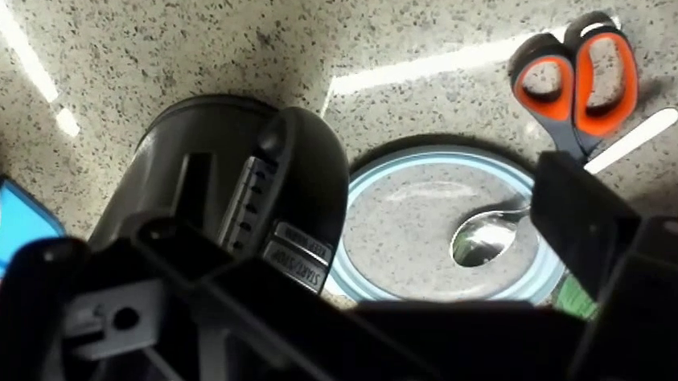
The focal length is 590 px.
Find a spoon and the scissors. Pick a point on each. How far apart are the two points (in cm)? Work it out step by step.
Spoon: pixel (485, 234), depth ≈ 45.1 cm
Scissors: pixel (577, 125), depth ≈ 38.9 cm
Difference in the image plane ≈ 9.2 cm
Depth difference = 45.1 - 38.9 = 6.2 cm
Distance = √(difference in the image plane² + depth difference²) = √(9.2² + 6.2²) = 11.1 cm
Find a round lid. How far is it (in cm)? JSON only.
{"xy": [421, 190], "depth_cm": 45.4}
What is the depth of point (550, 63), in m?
0.384
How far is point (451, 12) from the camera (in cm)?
37.7
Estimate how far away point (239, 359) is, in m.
0.099
